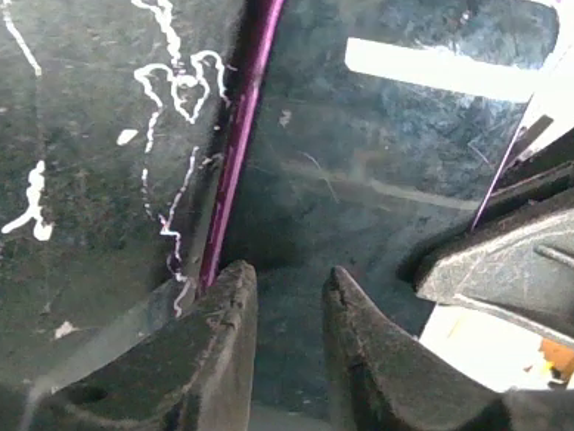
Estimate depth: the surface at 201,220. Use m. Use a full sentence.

Along the camera's viewing axis, the surface at 201,220 is 0.147 meters out.

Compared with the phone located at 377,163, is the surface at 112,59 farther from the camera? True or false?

False

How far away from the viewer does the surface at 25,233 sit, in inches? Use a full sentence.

Relative to the camera, the surface at 25,233 sits at a depth of 4.0 inches.

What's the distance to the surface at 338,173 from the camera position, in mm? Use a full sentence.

Measured from the camera, the surface at 338,173 is 146 millimeters away.

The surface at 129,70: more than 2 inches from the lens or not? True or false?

True

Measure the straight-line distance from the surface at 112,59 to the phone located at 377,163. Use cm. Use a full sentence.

The segment joining the surface at 112,59 and the phone located at 377,163 has a length of 7.0 centimeters.

